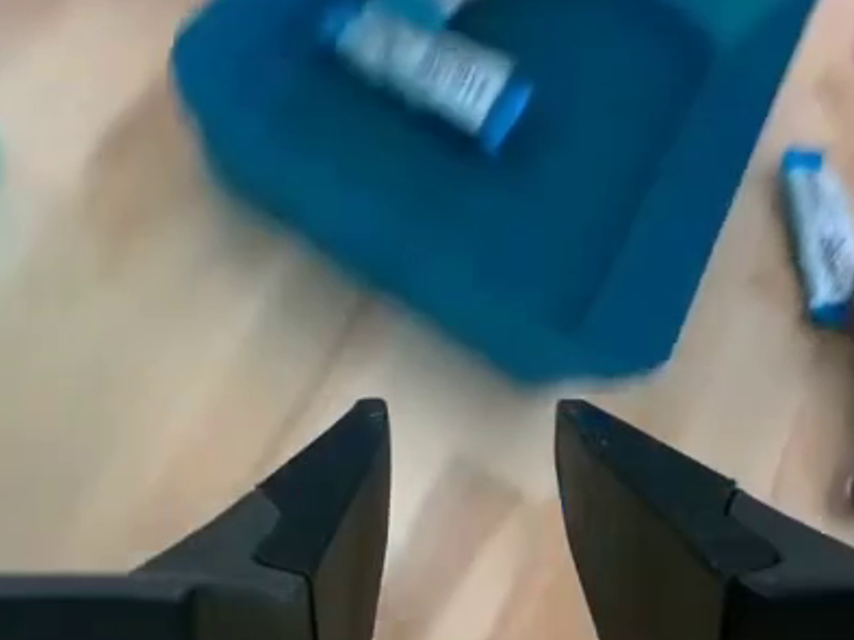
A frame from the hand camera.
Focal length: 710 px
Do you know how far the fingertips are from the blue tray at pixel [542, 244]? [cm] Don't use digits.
twenty centimetres
